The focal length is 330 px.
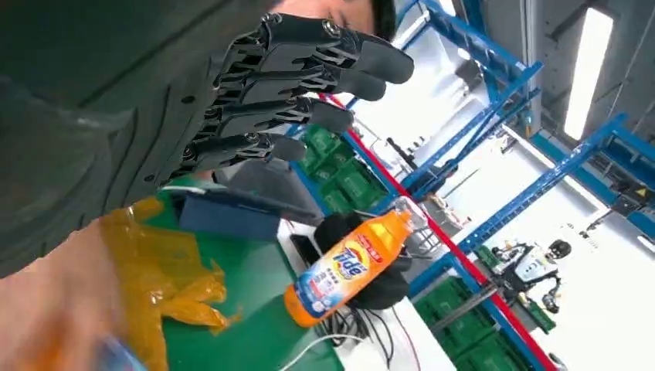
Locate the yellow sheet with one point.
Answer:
[163, 279]

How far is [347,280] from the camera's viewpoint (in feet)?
1.600

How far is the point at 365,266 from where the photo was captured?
0.486 metres
